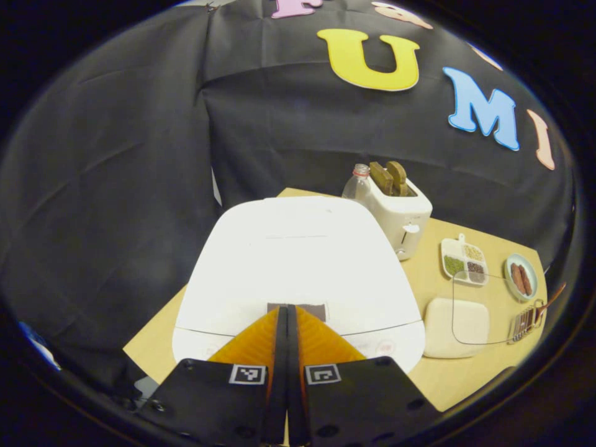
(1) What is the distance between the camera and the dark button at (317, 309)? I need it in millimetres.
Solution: It's roughly 169mm from the lens.
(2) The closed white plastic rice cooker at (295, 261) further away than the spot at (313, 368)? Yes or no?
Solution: Yes.
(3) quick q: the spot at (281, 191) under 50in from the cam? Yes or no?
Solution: Yes.
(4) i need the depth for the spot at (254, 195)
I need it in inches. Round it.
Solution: 34in or so.
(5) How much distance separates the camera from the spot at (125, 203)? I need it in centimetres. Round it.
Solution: About 52cm.
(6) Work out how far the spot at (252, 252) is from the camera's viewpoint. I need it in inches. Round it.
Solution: It's roughly 9in from the lens.
